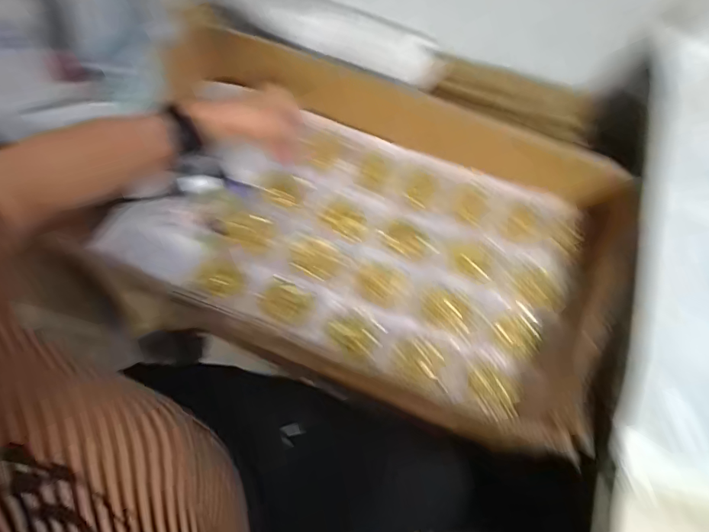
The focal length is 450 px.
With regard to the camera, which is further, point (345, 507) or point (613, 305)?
point (345, 507)

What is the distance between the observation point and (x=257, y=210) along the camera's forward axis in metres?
0.568

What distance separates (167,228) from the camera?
0.554 meters

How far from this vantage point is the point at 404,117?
0.610 meters

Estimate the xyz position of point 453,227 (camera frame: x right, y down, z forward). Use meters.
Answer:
(0.123, -0.048, 0.557)

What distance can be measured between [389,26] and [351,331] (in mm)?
424

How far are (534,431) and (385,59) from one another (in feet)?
1.705

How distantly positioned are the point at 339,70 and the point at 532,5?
0.806 ft

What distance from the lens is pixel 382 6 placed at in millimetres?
606

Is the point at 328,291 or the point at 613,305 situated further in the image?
the point at 328,291

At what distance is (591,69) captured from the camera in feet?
1.875

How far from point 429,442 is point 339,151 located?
0.395 metres

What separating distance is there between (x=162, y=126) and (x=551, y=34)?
1.554 ft

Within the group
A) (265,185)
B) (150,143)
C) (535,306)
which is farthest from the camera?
(265,185)

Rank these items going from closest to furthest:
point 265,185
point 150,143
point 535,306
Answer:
point 150,143
point 535,306
point 265,185

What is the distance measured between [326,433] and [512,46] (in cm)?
57.7

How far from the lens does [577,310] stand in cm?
48.3

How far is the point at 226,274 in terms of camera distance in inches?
20.83

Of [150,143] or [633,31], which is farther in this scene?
[633,31]

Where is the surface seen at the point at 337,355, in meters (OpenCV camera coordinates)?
(-0.019, 0.100, 0.507)

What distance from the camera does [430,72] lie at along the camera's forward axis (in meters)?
0.640

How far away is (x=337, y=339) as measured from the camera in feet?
1.673

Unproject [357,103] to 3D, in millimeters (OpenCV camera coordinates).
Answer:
(4, -220, 609)
